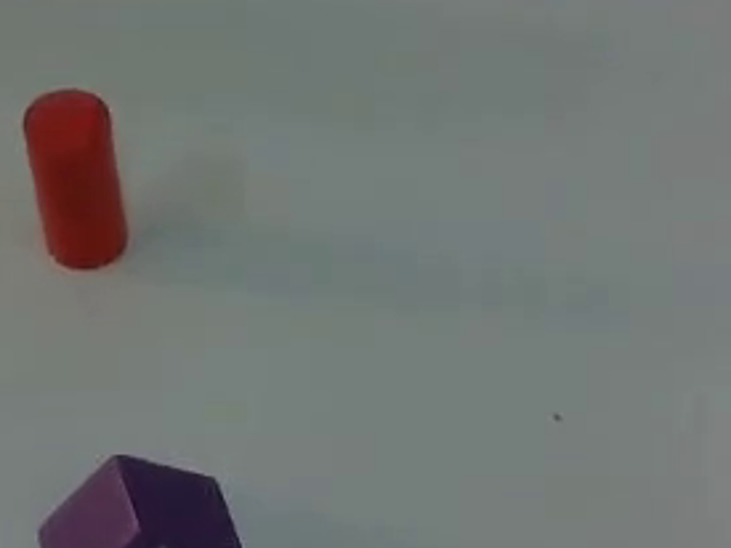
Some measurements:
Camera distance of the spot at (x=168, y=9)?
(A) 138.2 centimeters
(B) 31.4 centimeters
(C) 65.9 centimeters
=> C
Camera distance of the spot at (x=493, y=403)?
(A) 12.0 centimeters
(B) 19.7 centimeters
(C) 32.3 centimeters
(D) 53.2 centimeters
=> D
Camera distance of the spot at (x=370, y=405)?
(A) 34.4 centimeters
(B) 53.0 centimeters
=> B
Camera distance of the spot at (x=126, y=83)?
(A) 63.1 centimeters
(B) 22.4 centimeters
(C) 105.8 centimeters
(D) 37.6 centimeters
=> A
